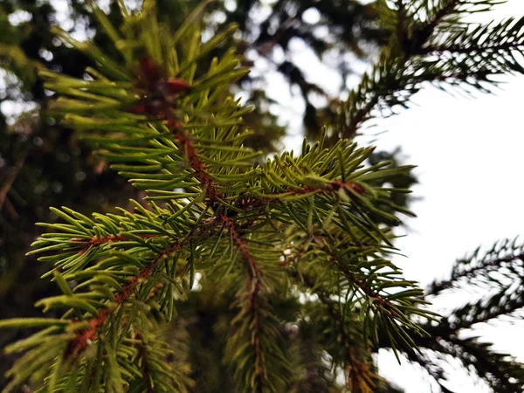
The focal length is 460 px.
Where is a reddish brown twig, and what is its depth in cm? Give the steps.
Pixel: (107, 311)
Edge pixels: (65, 358), (175, 242)
Size in the image = sqrt((175 - 65)^2 + (358 - 242)^2) = 160 px
True size ≈ 6.1 cm
Depth = focal length * true size / size in the image = 460 * 6.1 / 160 = 17.5 cm
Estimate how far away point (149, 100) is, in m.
0.16
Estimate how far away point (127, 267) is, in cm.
20.6
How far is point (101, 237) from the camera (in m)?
0.23
